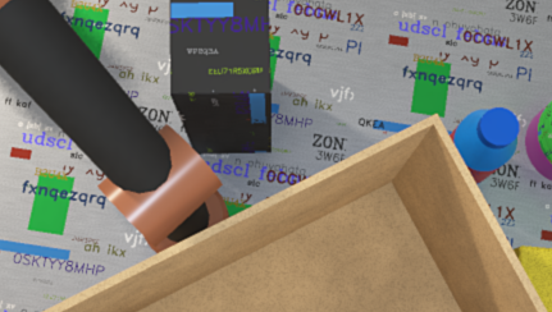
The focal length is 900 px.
Of the box near (222, 72) and point (133, 248), which is a longer way from the camera?
Point (133, 248).

Report the depth value at point (300, 173).
806 millimetres.

Say how far the box near (222, 72) is from point (302, 270).
238 millimetres.

Pick the nearer of point (113, 64) and point (76, 132).
Point (76, 132).

How far is point (465, 146) from me, looking through this camera?
707 millimetres.

